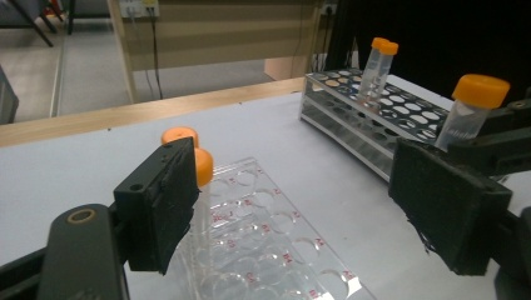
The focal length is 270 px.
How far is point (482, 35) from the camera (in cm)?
93.0
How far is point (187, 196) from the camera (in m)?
0.09
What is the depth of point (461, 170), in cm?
7.2
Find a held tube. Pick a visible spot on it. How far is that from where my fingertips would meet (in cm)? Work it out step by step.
Where the fingertips would meet: at (289, 154), depth ≈ 11.2 cm
Held tube: at (470, 106), depth ≈ 13.9 cm
Ahead = object depth − fingertip depth = 13.9 − 11.2 = 2.7 cm
Right of the fingertips ≈ 9.6 cm
Down from the fingertips ≈ -2.4 cm
Total distance = √(ahead² + right² + down²) = √(2.7² + 9.6² + (-2.4)²) = 10.3 cm
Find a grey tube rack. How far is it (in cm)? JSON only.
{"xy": [376, 118], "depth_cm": 30.3}
